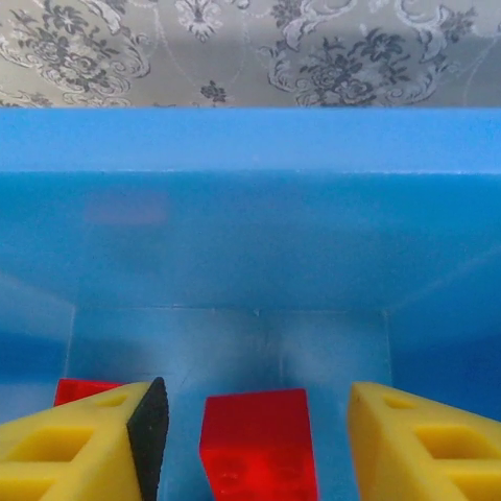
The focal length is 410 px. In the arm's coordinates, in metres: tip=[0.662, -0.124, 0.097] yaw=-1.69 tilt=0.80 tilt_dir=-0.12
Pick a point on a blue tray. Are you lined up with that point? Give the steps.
Blue tray: at (243, 141)
Spot straight below the gripper: (254, 404)
Gap right in the picture ≈ -0.001 m
Gap up in the picture ≈ 0.037 m
Picture right, in the arm's axes = (cos(yaw), sin(yaw)) = (cos(-1.69), sin(-1.69)) = (-0.119, -0.993)
Picture up, in the arm's axes = (-sin(yaw), cos(yaw)) = (0.993, -0.119)
Move = gap right * picture right + gap up * picture up = -0.001 * (-0.119, -0.993) + 0.037 * (0.993, -0.119) = (0.037, -0.003) m
New position = tip + move = (0.662, -0.124) + (0.037, -0.003) = (0.699, -0.127) m
Distance to move = sqrt(0.037^2 + (-0.003)^2) = 0.037 m
Lined up (within 0.02 m)? 0.037 >= 0.02, so no
